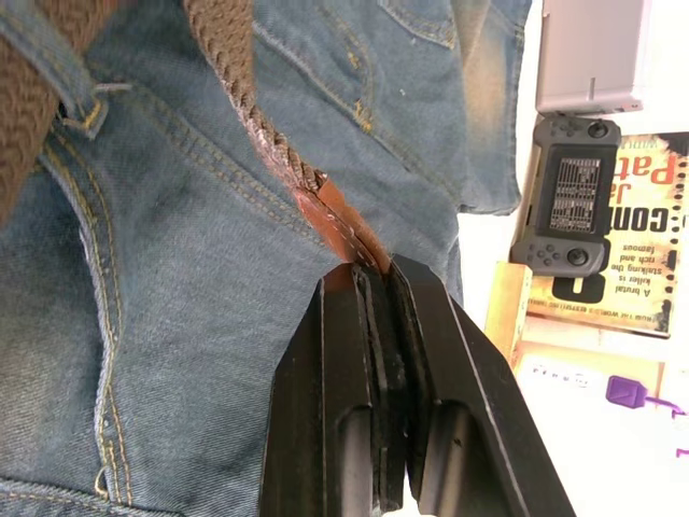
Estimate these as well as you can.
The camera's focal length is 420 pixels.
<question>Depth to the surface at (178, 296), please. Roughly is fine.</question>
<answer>7 in</answer>
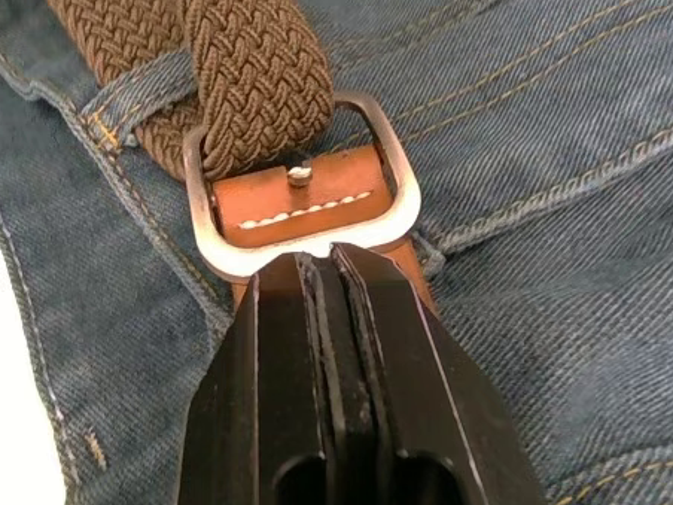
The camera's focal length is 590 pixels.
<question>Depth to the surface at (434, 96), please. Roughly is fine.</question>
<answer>6 in</answer>
